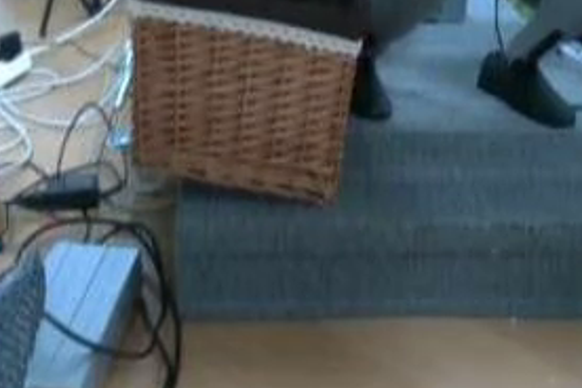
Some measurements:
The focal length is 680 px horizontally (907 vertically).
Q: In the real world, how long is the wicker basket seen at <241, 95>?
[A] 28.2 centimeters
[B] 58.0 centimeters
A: A
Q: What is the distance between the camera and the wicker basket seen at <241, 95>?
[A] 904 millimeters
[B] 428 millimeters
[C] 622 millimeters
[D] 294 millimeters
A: A
